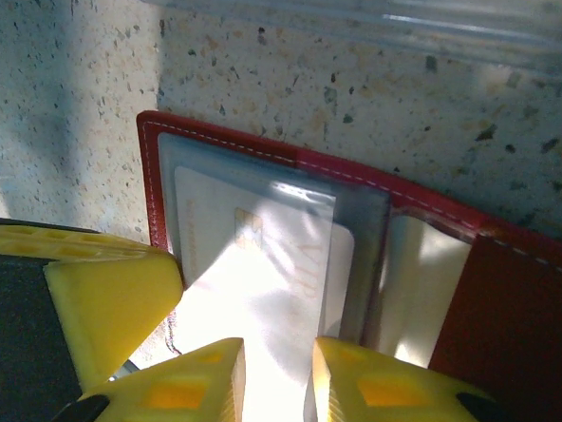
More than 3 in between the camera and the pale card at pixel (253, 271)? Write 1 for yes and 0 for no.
1
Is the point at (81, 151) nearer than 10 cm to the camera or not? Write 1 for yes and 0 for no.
0
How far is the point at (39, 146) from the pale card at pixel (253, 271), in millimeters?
About 157 mm, straight-line.
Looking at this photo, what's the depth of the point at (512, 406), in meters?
About 0.069 m from the camera.
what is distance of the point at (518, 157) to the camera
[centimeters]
6.2 cm or so.
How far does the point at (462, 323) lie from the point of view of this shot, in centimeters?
6.9 cm from the camera.
